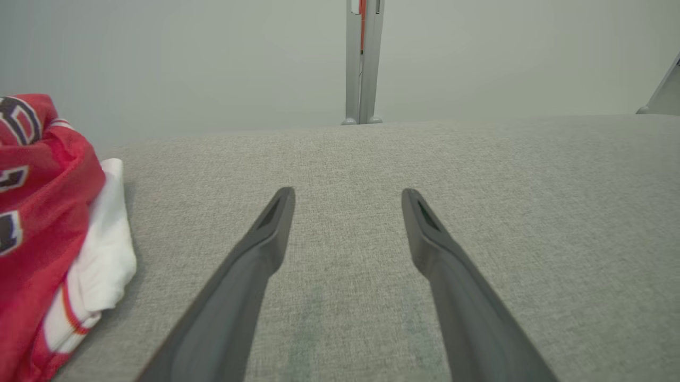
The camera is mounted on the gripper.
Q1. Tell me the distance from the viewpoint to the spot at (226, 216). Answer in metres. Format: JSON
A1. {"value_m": 0.185}

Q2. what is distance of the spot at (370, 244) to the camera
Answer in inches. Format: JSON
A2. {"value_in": 6.5}

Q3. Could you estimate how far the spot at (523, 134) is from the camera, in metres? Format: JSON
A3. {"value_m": 0.301}

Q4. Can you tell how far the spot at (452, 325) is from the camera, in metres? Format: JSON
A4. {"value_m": 0.061}

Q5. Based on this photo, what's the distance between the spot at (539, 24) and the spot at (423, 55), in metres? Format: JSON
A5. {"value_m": 0.289}

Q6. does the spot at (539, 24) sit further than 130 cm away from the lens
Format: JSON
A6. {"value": false}

